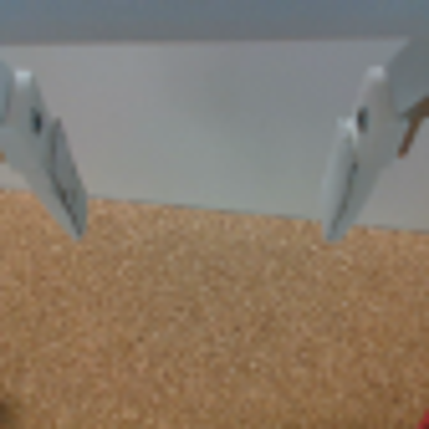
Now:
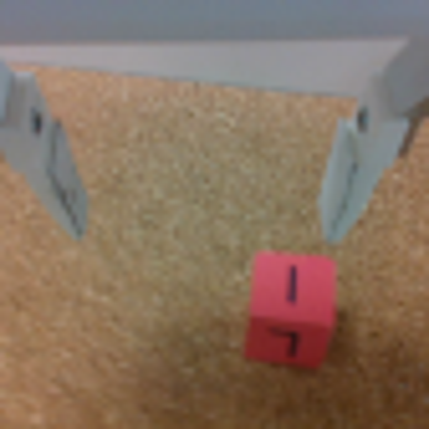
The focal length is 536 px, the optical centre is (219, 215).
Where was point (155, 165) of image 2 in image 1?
[297, 303]
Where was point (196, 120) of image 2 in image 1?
[318, 257]
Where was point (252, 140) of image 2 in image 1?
[371, 277]
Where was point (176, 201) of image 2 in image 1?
[324, 338]
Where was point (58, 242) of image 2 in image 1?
[238, 381]
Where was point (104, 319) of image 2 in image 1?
out of view
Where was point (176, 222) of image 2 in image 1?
[329, 358]
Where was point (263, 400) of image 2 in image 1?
out of view
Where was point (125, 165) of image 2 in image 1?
[271, 304]
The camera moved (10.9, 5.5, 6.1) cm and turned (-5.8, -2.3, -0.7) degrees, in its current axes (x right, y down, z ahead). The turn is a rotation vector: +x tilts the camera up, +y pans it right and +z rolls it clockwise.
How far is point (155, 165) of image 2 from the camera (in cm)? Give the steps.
Same point in image 1: (297, 303)
Lens distortion: small
With the camera's turn undone = (297, 303) rotated by (5.8, 2.3, 0.7) degrees = (317, 249)
Shift in x = 317 - 155 = 162 px
Pixels from centre = 317 - 219 = 98 px
Depth = (focal length * move right - pixels from centre * move ahead) / shift = (536 * 10.9 - 98 * 6.1) / 162 = (5842.4 - 597.8) / 162 = 5244.6 / 162 = 32.4 cm
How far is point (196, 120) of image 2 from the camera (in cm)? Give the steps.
Same point in image 1: (318, 257)
Lens distortion: small
With the camera's turn undone = (318, 257) rotated by (5.8, 2.3, 0.7) degrees = (340, 204)
Shift in x = 340 - 196 = 144 px
Pixels from centre = 340 - 219 = 121 px
Depth = (focal length * move right - pixels from centre * move ahead) / shift = (536 * 10.9 - 121 * 6.1) / 144 = (5842.4 - 738.1) / 144 = 5104.3 / 144 = 35.4 cm
